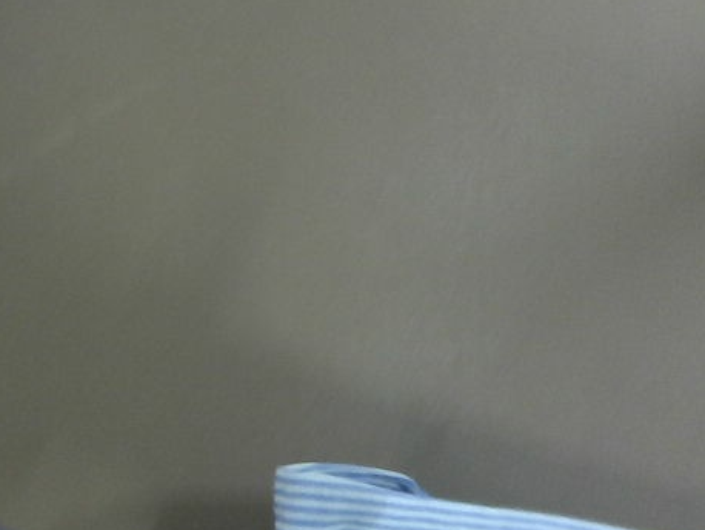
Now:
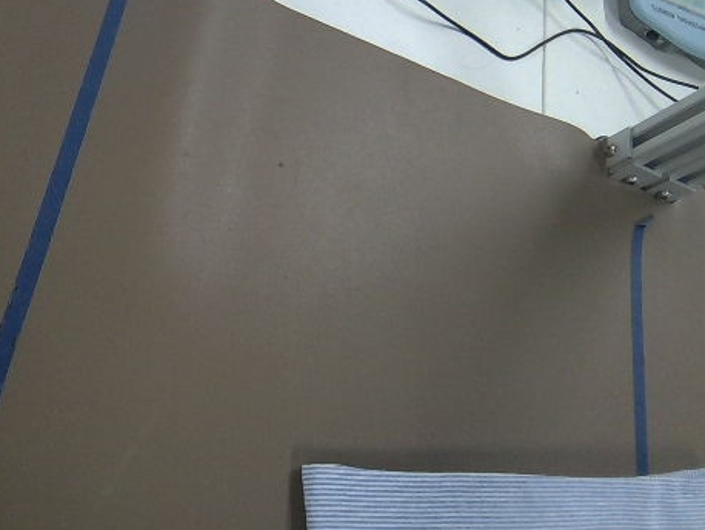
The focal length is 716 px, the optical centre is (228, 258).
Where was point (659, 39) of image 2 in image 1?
out of view
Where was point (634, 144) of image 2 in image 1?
out of view
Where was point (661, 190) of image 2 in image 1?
out of view
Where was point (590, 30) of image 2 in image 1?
out of view
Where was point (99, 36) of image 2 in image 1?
out of view
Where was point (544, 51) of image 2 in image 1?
out of view
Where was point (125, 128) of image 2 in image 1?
out of view
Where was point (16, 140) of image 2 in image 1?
out of view
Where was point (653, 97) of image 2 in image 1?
out of view
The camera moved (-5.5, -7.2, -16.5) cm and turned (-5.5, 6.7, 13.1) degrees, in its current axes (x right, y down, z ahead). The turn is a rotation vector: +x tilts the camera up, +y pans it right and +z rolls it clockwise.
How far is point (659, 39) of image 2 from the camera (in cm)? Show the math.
Match in image 1: out of view, so can't triangulate
Depth ≈ 76.6 cm
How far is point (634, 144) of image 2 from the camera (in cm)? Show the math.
Match in image 1: out of view, so can't triangulate
Depth ≈ 51.2 cm
